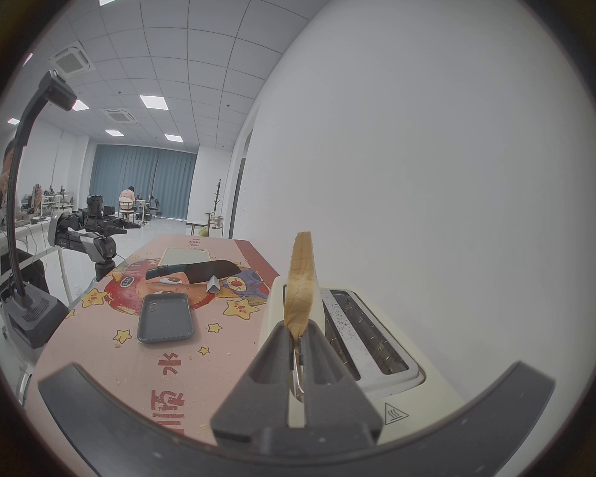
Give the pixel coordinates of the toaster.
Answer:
(366, 354)

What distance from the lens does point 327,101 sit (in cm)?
45.0

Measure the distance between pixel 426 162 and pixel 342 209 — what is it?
207mm

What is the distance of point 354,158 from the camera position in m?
0.350

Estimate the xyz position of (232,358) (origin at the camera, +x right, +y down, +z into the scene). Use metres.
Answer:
(-0.110, 0.205, 0.224)

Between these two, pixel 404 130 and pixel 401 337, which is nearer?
pixel 401 337

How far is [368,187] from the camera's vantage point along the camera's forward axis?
0.312 metres

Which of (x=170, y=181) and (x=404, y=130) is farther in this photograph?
(x=170, y=181)

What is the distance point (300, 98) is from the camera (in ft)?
2.170

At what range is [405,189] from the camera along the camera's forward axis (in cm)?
24.2

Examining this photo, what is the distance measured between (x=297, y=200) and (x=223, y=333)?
1.525 feet

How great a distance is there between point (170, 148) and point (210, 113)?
3.166 meters

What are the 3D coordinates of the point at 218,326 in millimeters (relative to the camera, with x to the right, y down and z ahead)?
(-164, 185, 292)

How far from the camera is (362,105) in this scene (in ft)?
1.059

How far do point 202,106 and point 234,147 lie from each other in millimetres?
1531

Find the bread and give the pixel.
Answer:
(302, 285)

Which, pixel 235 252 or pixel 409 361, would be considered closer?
pixel 409 361

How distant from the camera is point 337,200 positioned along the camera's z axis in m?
0.391

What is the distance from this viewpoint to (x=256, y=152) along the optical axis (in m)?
1.327
